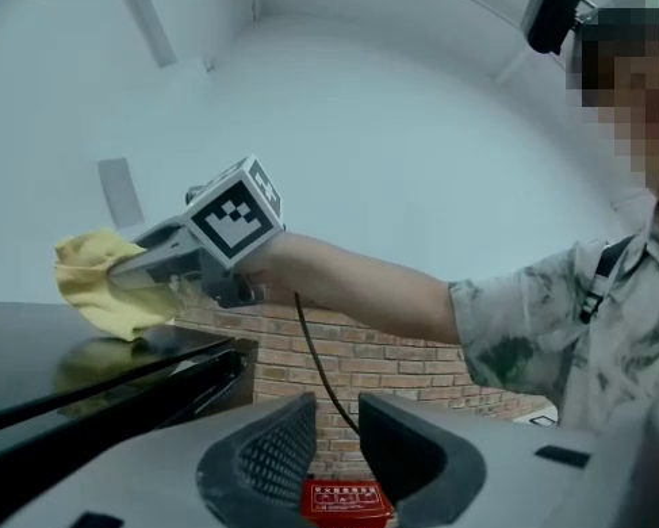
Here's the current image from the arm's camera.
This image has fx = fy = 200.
the point at [429, 173] observed depth	725mm
the point at [283, 360] ↔ the point at [429, 173] distance	912mm
lens-to-point at [283, 360] distance	703mm
